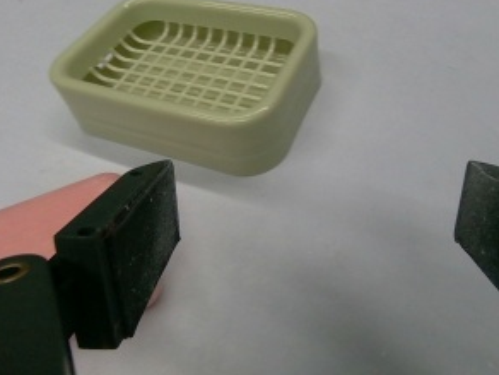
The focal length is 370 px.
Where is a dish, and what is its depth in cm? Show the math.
Pixel: (188, 81)
Opposite edges: (70, 44), (309, 104)
Size in the image = sqrt((309 - 70)^2 + (104 - 44)^2) = 246 px
True size: about 12.6 cm
Distance = focal length * true size / size in the image = 370 * 12.6 / 246 = 19.0 cm
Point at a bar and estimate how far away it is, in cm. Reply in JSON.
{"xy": [2, 238], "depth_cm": 13.1}
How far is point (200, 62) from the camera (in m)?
0.198
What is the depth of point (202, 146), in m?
0.164
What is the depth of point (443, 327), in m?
0.126
